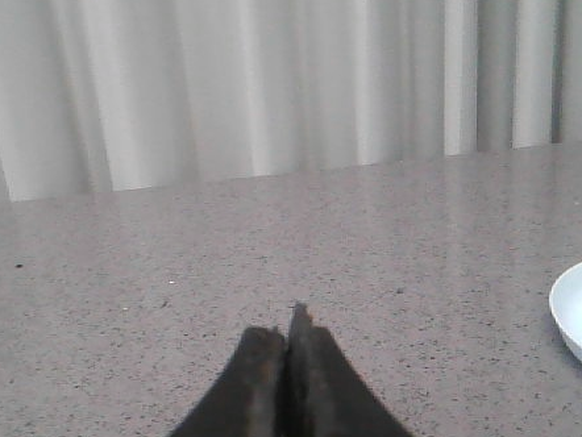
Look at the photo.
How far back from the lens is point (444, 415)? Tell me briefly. The z-distance from the camera to point (444, 415) is 34.9cm.
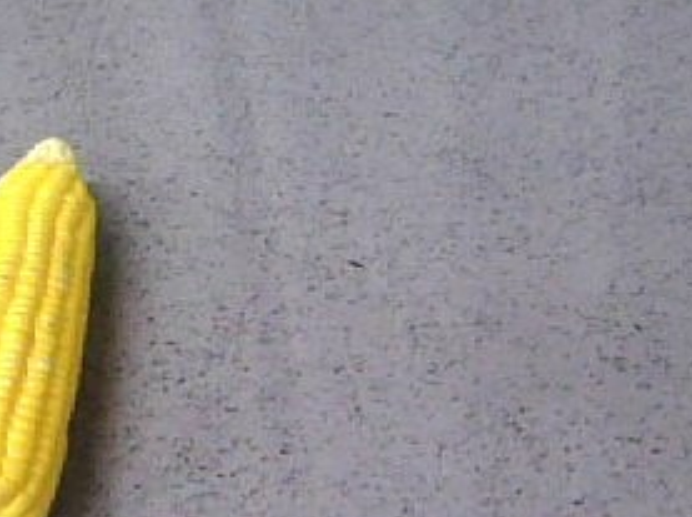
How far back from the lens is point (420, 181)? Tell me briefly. The z-distance from the camera to point (420, 181) is 47.3cm.
